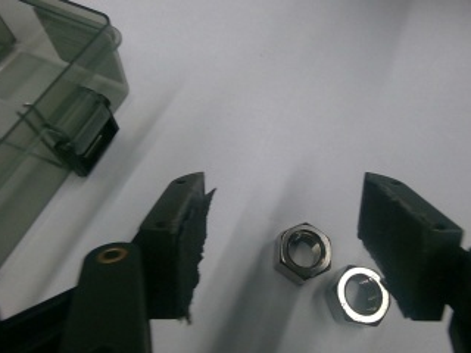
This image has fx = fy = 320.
How far off is the nut located at (x=305, y=234) from whoever took this picture? Answer: I'd say 5.1 inches.
Measured side to side, is the nut located at (x=305, y=234) larger than 0.39 inches? (yes/no) Answer: yes
